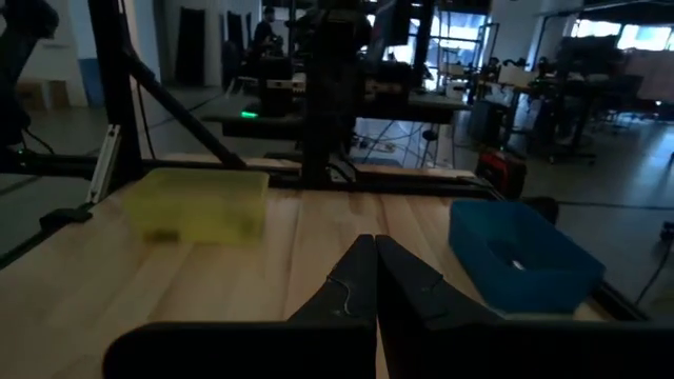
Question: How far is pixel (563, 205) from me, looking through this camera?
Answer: 3.023 meters

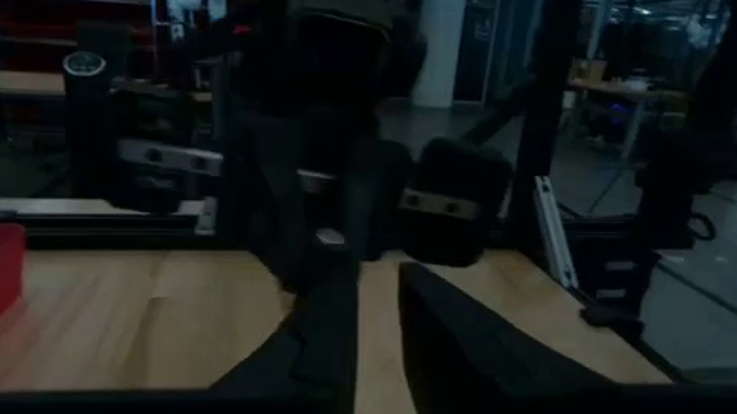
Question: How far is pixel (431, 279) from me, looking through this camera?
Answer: 0.096 meters

